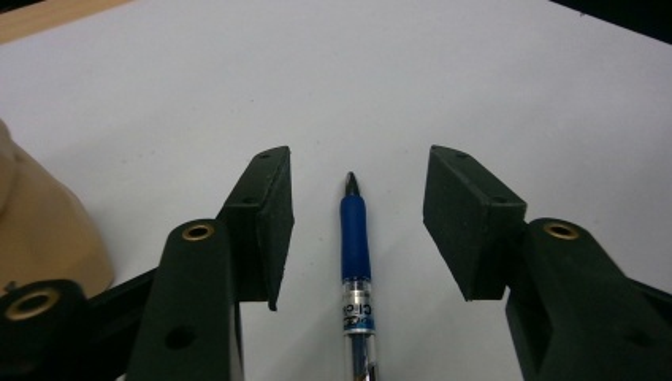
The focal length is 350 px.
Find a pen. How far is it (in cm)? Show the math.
Position in the image: (355, 265)
Endpoints: (342, 277), (369, 275)
Size in the image = √((369 - 342)² + (277 - 275)²) = 27 px
Real size ≈ 1.0 cm
Distance = focal length · real size / size in the image = 350 · 1.0 / 27 = 13.0 cm
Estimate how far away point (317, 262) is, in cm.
14.7
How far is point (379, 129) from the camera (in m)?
0.193
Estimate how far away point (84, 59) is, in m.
0.233
